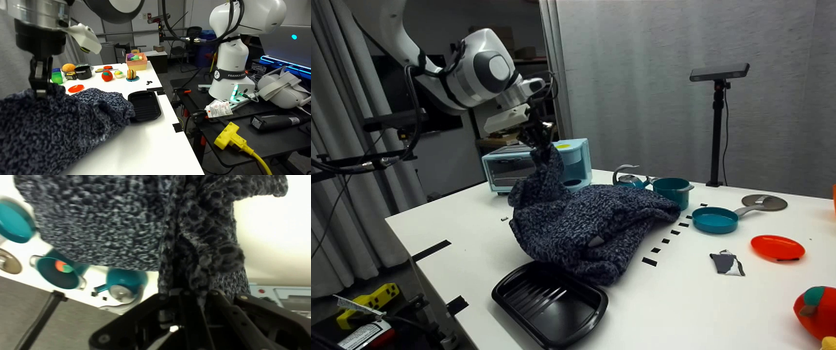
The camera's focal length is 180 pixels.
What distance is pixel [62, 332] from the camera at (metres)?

1.038 metres

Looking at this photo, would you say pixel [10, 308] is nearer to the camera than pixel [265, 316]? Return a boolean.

false

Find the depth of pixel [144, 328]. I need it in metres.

0.104 metres

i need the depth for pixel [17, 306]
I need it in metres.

1.037 metres

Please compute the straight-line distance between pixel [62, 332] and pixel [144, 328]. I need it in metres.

1.141 metres

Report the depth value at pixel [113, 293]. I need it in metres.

0.473 metres

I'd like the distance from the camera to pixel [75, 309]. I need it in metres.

1.127 metres

